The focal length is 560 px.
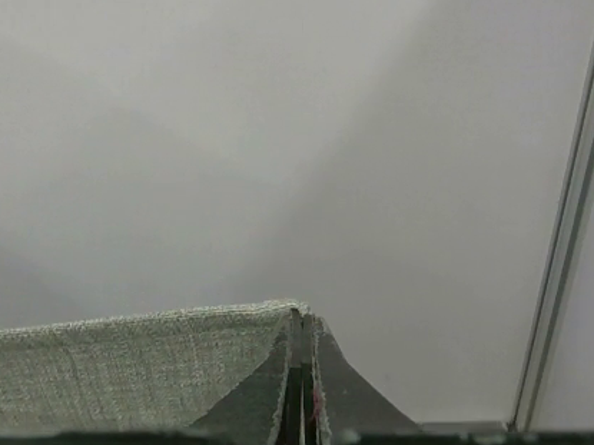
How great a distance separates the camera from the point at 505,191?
0.703 metres

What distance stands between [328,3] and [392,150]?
7.28 inches

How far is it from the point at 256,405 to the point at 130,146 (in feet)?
2.132

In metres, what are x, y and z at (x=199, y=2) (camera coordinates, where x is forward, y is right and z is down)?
(0.618, -0.105, -0.238)

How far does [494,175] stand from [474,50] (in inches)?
6.12

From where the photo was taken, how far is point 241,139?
685 mm

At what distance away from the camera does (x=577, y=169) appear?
67.1 cm

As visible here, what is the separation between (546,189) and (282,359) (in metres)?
0.674

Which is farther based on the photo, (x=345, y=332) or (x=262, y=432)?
(x=345, y=332)

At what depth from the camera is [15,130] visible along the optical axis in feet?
2.262

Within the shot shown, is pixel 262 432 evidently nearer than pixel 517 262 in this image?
Yes

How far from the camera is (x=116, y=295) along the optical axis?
792 mm

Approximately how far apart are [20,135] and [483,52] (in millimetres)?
555

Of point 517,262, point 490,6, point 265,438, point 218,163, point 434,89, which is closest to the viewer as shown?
point 265,438

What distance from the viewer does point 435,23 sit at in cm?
61.9

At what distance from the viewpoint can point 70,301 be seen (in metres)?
0.798

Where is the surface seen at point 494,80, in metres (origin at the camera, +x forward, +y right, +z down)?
(0.644, 0.227, -0.162)

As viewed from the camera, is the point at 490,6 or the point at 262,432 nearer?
the point at 262,432

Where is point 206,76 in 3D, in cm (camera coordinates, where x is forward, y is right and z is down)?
(65.4, -10.3, -16.7)

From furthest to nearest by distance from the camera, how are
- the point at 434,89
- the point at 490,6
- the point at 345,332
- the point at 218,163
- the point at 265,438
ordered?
1. the point at 345,332
2. the point at 218,163
3. the point at 434,89
4. the point at 490,6
5. the point at 265,438

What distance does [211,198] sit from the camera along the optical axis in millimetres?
721

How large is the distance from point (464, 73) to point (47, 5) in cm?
46.8

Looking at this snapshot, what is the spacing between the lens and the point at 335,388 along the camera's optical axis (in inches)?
3.66
